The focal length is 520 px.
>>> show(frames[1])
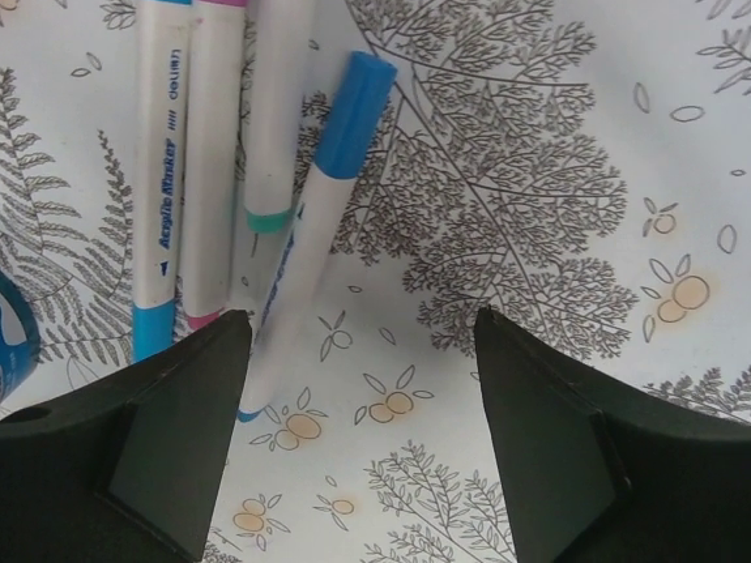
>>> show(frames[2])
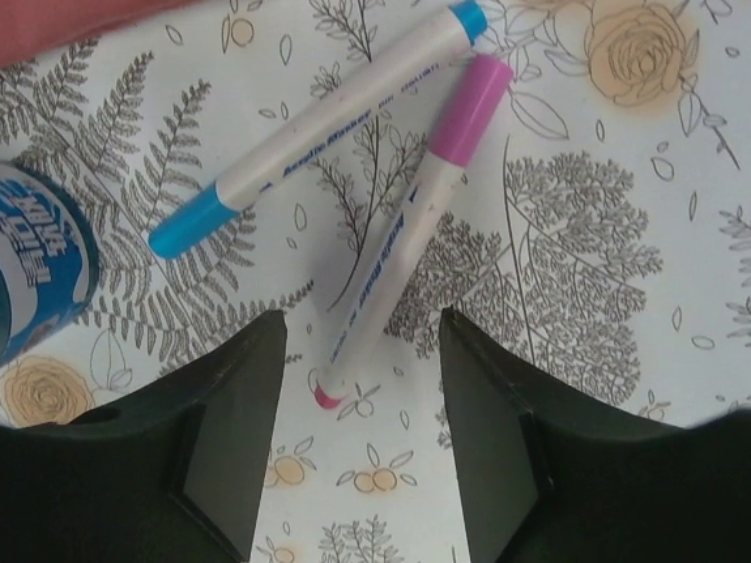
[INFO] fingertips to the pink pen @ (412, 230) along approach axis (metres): 0.03
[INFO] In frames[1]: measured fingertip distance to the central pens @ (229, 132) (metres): 0.06
